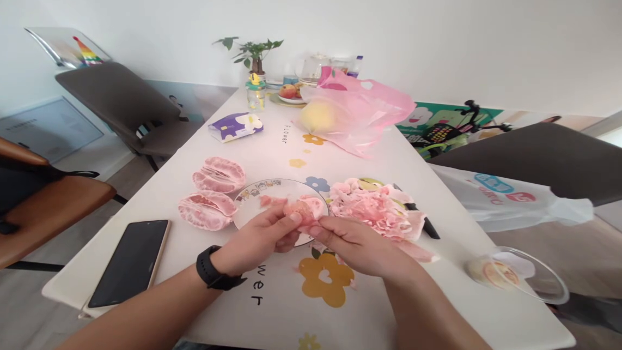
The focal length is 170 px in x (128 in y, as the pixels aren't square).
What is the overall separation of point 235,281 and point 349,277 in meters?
0.20

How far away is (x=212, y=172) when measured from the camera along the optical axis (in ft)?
1.20

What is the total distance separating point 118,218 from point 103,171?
1.40m

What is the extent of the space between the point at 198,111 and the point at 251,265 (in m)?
1.55

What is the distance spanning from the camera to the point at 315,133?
0.61 meters

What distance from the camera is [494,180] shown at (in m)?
0.73

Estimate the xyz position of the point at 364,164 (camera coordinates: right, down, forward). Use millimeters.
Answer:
(164, -43, 574)

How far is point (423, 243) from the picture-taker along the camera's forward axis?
395mm

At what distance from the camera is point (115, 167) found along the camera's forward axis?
111.0 centimetres

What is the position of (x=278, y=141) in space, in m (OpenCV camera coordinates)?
(-0.116, -0.157, 0.595)

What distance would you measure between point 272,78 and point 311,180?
1029 mm

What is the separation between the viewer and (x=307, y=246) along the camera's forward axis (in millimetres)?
330

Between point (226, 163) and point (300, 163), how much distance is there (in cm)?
23.0

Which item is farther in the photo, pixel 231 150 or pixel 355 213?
pixel 231 150

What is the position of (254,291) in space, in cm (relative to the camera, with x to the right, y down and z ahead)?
(-8.9, 24.9, 25.4)

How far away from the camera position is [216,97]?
3.544 feet

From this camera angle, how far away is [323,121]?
1.856ft

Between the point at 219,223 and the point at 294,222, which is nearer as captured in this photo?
the point at 294,222

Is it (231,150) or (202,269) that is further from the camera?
(231,150)

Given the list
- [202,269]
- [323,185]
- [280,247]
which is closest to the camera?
[202,269]

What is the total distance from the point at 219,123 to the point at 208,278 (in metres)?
0.55

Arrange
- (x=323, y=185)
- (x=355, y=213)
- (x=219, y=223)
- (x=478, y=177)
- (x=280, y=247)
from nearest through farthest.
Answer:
(x=280, y=247), (x=219, y=223), (x=355, y=213), (x=323, y=185), (x=478, y=177)

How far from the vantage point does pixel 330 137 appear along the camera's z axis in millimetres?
584
